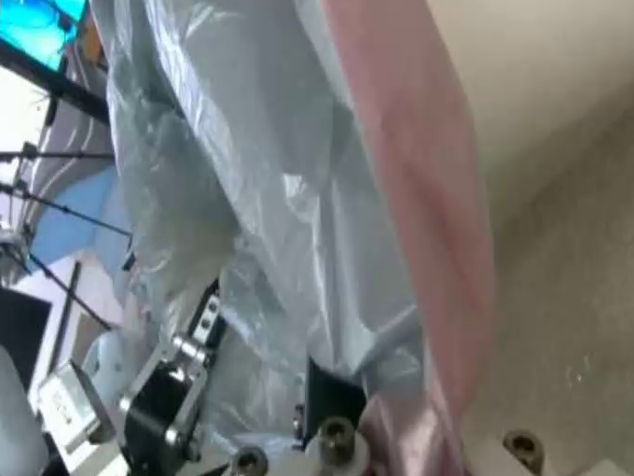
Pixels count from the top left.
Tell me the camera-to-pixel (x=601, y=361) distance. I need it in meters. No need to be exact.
0.40
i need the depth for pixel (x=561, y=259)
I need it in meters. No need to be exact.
0.46
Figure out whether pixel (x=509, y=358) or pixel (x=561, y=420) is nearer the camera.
pixel (x=561, y=420)
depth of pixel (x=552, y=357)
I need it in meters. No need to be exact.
0.44
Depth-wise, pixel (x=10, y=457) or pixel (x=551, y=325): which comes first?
pixel (x=551, y=325)
